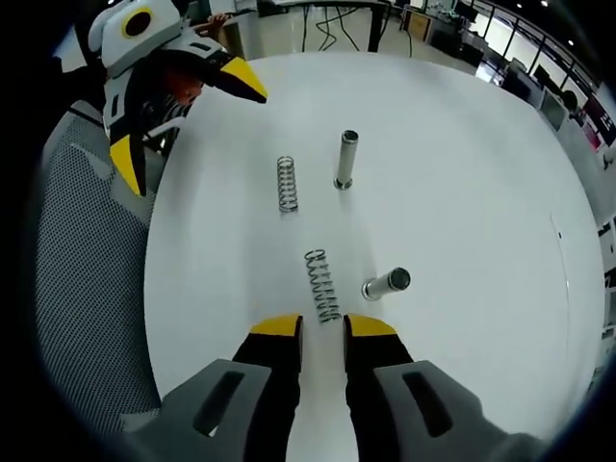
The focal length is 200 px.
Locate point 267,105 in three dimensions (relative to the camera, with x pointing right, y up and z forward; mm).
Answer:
(-67, 165, 236)

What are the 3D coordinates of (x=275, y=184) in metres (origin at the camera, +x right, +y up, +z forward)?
(-0.037, 0.039, 0.181)

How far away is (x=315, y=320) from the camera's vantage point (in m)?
0.134

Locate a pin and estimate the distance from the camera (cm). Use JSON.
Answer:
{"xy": [388, 284], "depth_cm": 9.4}

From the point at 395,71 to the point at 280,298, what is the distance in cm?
42.2

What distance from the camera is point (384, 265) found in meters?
0.149

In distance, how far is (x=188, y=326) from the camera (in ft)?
0.423

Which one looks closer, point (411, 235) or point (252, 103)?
point (411, 235)

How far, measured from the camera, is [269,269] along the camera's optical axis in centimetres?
14.9

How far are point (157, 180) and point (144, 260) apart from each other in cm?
10.3

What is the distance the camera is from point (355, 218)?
0.165 m

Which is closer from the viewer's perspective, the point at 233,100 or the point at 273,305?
the point at 273,305

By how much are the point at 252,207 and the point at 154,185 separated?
15.9 cm

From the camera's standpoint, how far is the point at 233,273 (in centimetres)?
14.8

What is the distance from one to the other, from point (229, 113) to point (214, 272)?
21.8 cm

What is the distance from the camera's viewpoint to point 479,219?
0.162 meters

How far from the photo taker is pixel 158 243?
16.0 cm

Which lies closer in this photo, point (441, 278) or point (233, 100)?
point (441, 278)
